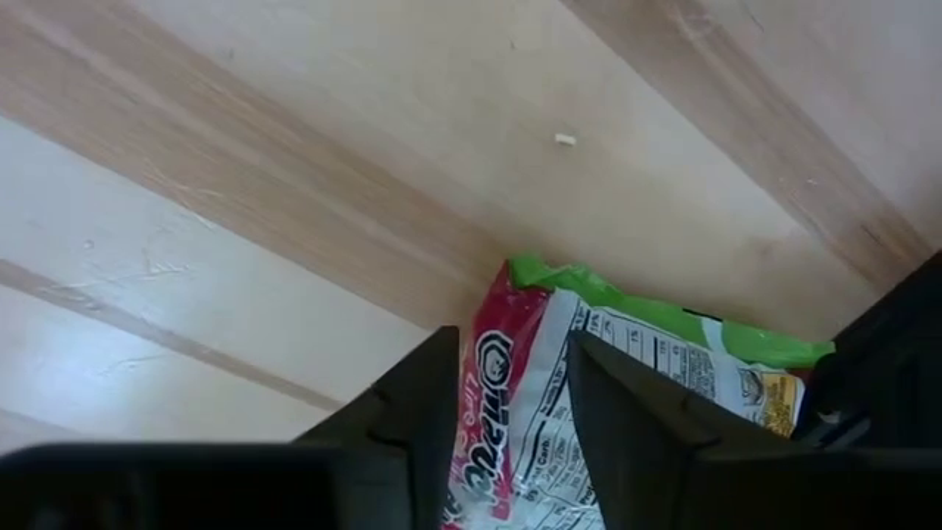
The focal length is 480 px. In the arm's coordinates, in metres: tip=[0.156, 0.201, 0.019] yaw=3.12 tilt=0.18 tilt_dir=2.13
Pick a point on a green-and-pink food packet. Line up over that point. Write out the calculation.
Green-and-pink food packet: at (554, 421)
Spot straight below the gripper: (515, 340)
Error right in the image: about 0.009 m
Error up in the image: about -0.022 m
Image right, in the arm's axes = (cos(yaw), sin(yaw)) = (cos(3.12), sin(3.12)) = (-1.000, 0.022)
Image up, in the arm's axes = (-sin(yaw), cos(yaw)) = (-0.022, -1.000)
Move = error right * image right + error up * image up = 0.009 * (-1.000, 0.022) + (-0.022) * (-0.022, -1.000) = (-0.009, 0.022) m
Goal = tip + move = (0.156, 0.201) + (-0.009, 0.022) = (0.147, 0.223) m
Distance to move = sqrt((-0.009)^2 + 0.022^2) = 0.024 m
Lined up before the move (within 0.02 m)? 0.024 >= 0.02, so no
